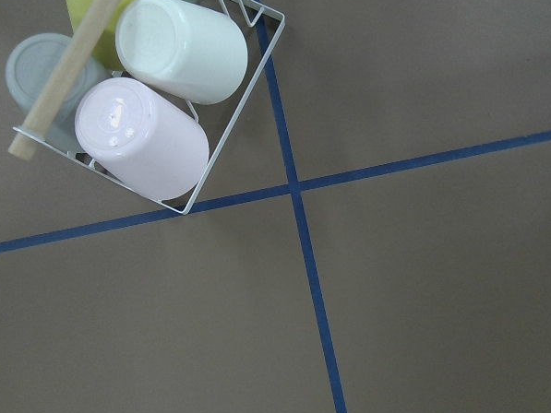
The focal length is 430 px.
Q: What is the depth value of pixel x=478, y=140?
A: 427 millimeters
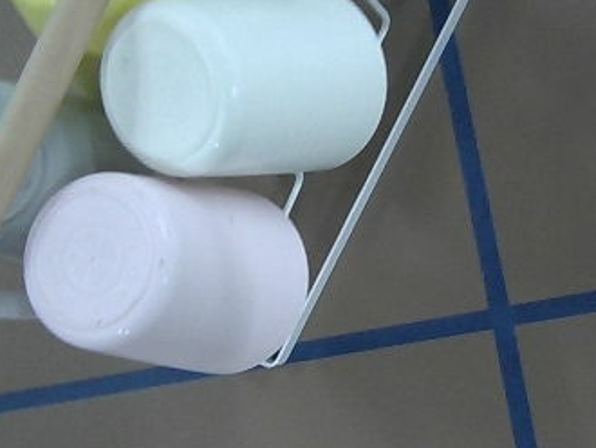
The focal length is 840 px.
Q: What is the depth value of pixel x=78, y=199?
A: 264 millimeters
